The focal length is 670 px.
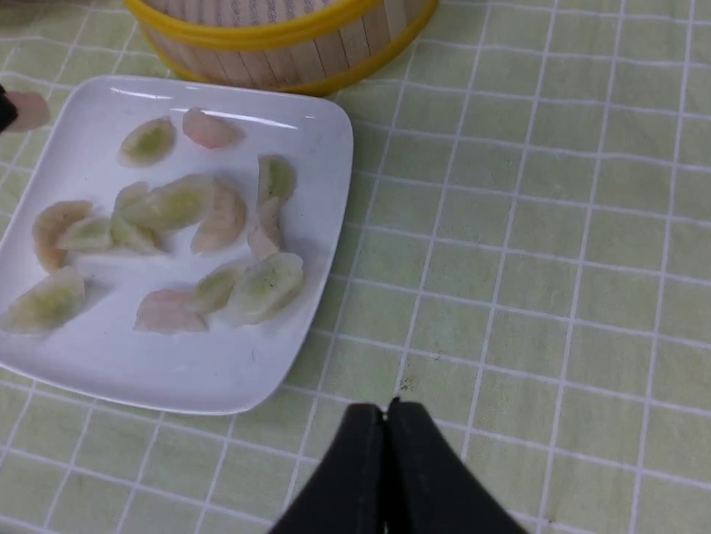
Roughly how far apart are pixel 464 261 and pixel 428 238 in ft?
0.097

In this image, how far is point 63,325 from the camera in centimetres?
46.4

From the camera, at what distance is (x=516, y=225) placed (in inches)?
17.45

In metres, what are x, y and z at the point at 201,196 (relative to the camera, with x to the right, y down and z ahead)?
(-0.107, -0.048, 0.468)

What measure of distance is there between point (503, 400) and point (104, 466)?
25.0 centimetres

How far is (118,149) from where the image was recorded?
514 mm

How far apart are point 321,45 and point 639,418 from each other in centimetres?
31.6

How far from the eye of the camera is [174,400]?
1.385ft

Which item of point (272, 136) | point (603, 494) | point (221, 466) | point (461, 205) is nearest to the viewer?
point (603, 494)

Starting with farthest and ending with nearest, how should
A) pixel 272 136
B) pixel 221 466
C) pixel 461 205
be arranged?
pixel 272 136
pixel 461 205
pixel 221 466

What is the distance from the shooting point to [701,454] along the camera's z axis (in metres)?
0.366

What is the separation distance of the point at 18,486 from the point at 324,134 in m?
0.305

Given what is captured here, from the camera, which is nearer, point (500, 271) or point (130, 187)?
point (500, 271)

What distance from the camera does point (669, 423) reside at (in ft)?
1.232

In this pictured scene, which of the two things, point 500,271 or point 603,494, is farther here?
point 500,271

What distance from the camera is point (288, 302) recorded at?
16.79 inches

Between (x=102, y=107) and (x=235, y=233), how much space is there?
16.3 centimetres

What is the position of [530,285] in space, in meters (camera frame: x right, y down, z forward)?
(0.111, 0.012, 0.424)

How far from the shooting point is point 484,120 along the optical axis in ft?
1.578

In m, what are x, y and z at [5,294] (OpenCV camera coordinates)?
(-0.244, 0.019, 0.473)

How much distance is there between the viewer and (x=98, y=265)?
47.7 centimetres

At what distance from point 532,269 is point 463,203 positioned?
6.6 centimetres

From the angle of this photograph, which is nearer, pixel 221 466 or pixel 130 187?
pixel 221 466
